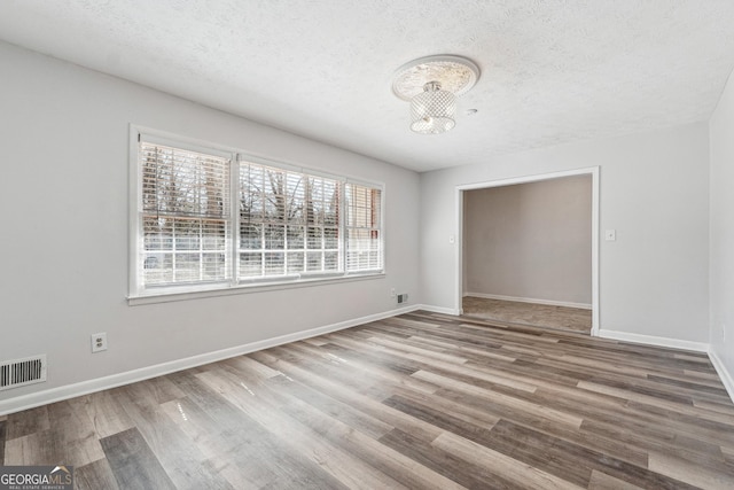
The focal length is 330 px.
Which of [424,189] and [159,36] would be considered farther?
[424,189]

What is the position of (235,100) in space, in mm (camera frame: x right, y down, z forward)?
(-1207, -1328, 2994)

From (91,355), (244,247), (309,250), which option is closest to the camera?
(91,355)

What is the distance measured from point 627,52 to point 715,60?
0.69 metres

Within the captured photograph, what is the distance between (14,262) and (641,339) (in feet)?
19.2

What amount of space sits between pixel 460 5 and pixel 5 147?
9.92 feet

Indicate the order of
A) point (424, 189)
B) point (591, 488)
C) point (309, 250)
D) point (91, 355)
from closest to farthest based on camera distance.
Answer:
point (591, 488) < point (91, 355) < point (309, 250) < point (424, 189)

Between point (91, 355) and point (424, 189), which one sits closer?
point (91, 355)

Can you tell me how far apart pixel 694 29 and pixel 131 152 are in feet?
13.2

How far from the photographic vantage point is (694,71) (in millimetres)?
2467

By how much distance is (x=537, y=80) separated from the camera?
2621 millimetres

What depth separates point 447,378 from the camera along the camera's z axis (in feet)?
9.09

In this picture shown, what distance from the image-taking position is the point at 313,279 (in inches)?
159

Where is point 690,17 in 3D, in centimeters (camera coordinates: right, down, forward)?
(187, -131, 188)

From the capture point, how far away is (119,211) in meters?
2.62

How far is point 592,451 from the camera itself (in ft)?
5.82

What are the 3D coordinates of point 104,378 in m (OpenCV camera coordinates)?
(-2.03, 1.03, 2.52)

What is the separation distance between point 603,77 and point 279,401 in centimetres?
350

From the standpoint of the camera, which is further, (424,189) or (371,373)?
(424,189)

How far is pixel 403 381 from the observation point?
2707mm

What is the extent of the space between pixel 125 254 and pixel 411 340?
2988 millimetres

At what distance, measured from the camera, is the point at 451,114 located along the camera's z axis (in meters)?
2.52

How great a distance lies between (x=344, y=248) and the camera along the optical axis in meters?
4.48
